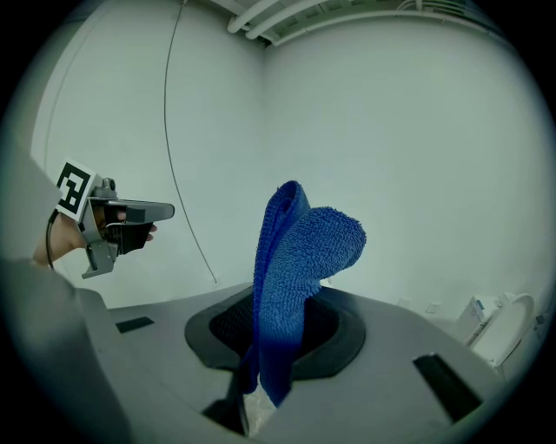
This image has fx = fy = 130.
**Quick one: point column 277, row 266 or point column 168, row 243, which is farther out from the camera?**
Point column 168, row 243

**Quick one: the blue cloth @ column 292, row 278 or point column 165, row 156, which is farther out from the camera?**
Point column 165, row 156

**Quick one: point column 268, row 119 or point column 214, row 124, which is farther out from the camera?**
Point column 268, row 119

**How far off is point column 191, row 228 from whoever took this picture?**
727 millimetres

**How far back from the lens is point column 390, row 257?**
684 millimetres

